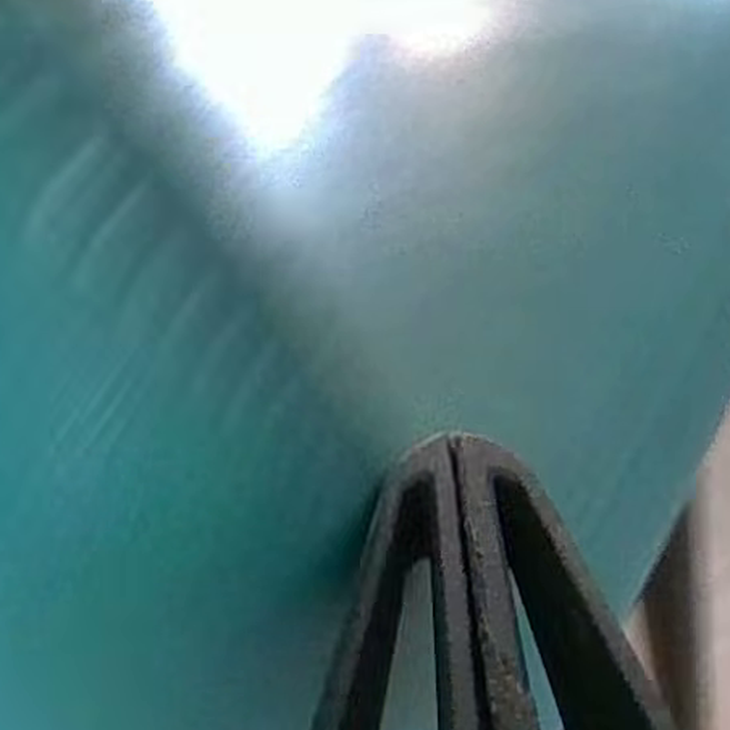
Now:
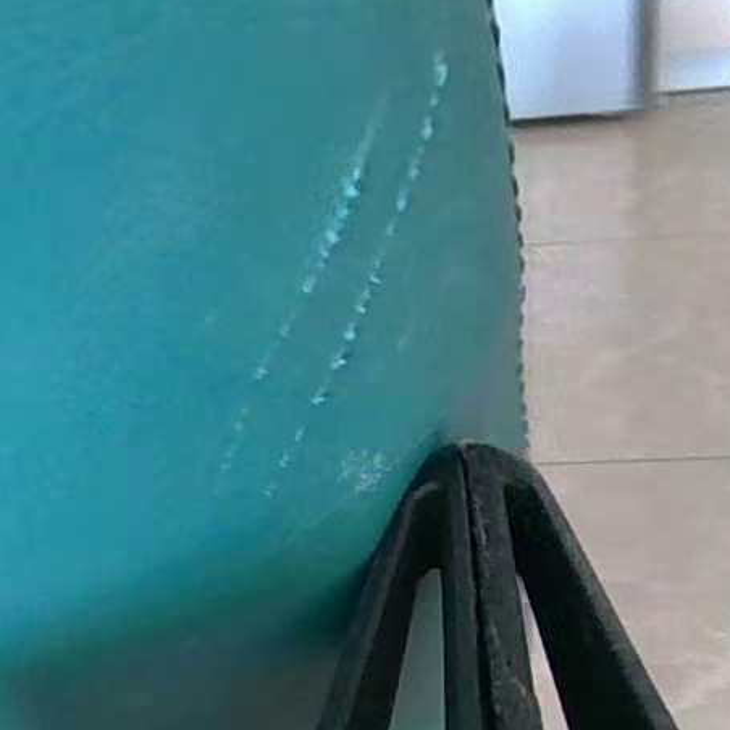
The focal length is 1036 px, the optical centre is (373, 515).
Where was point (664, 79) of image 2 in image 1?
out of view
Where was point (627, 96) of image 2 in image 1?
out of view
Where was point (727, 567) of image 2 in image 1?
out of view
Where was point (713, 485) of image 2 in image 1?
out of view
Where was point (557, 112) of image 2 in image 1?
out of view
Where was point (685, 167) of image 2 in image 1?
out of view
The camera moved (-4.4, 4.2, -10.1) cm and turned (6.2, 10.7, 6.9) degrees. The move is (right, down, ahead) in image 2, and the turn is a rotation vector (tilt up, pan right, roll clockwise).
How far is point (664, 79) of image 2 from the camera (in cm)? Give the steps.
Match in image 1: out of view, so can't triangulate
Estimated depth: about 212.5 cm
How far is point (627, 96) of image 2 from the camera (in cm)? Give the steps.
Match in image 1: out of view, so can't triangulate
Estimated depth: about 205.2 cm
